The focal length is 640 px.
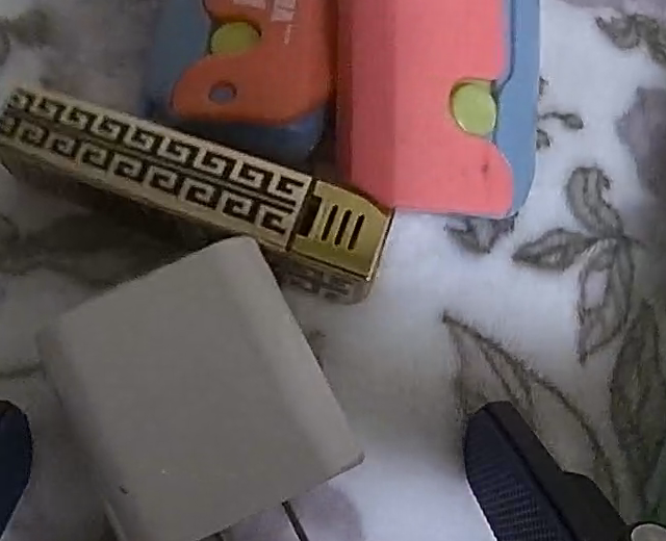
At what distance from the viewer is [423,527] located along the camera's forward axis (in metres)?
0.117

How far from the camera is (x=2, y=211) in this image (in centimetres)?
12.8

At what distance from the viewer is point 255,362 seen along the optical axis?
3.87 inches

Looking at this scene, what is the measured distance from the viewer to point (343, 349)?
12.6 centimetres

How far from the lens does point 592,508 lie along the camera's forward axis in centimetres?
8.3

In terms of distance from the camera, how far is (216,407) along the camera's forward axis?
95mm

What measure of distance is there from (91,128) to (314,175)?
0.146 feet

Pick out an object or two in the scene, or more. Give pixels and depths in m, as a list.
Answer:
- white charger [195,400]: 0.095 m

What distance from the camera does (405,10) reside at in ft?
0.365

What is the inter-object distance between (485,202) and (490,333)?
2.9cm

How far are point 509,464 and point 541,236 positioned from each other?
0.190 ft

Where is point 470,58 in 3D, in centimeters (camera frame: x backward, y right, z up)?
(-11.6, 2.7, 4.0)

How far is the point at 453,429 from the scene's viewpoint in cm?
12.3

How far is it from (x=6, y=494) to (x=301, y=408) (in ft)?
0.177

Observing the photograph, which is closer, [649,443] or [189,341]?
[189,341]

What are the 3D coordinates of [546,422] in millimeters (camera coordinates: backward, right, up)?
(-125, 45, -32)

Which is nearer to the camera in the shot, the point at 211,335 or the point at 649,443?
the point at 211,335
